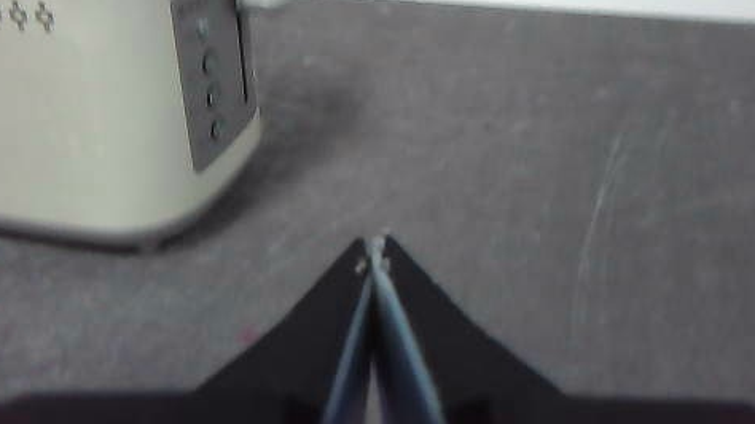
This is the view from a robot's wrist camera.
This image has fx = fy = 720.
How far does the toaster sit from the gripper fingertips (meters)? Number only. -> 0.266
